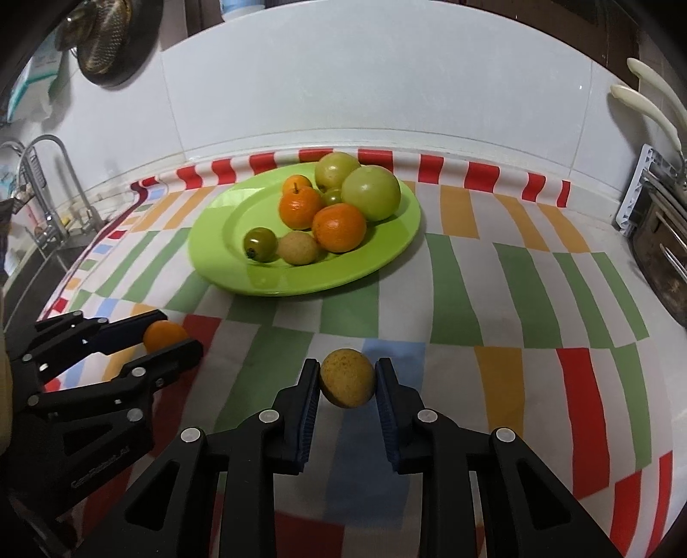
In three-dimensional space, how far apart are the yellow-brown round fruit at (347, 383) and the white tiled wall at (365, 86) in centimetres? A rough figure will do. About 31 centimeters apart.
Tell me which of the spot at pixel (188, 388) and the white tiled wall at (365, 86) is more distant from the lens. The farther one is the white tiled wall at (365, 86).
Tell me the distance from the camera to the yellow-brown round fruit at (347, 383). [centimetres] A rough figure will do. The camera is 10 centimeters from the yellow-brown round fruit at (347, 383).
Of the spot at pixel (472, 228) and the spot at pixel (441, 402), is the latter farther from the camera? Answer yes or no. No
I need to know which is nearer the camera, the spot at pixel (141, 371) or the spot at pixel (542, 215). The spot at pixel (141, 371), by the look of it.
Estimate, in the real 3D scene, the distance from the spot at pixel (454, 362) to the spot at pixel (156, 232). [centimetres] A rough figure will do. approx 35 centimeters
